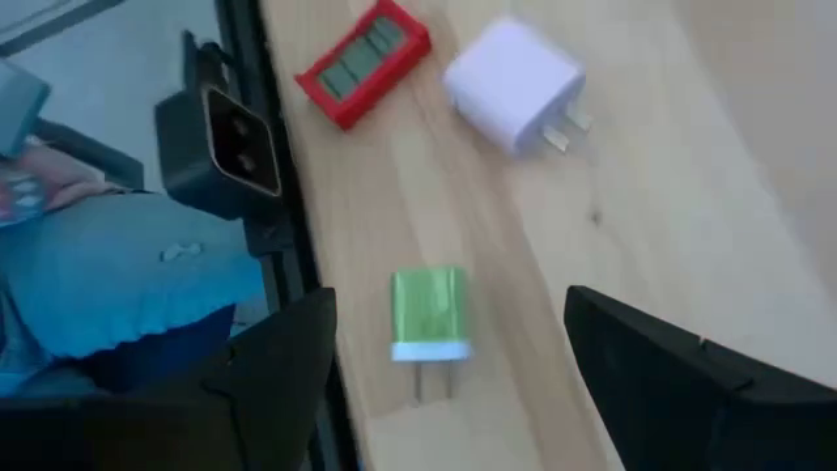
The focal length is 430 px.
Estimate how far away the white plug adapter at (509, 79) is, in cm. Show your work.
Real span ≈ 5.0 cm
Opposite edges: (472, 44), (559, 125)
Span in pixels = √((559 − 472)² + (125 − 44)²) = 119 px
Depth = focal length × real span ÷ span in pixels = 430 × 5.0 ÷ 119 = 18.1 cm
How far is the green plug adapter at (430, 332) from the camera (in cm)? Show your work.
Real span ≈ 2.8 cm
Opposite edges: (393, 336), (467, 330)
Span in pixels = √((467 − 393)² + (336 − 330)²) = 74 px
Depth = focal length × real span ÷ span in pixels = 430 × 2.8 ÷ 74 = 16.3 cm
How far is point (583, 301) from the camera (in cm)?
9.7
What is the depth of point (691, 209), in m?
0.17
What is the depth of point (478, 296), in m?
0.18
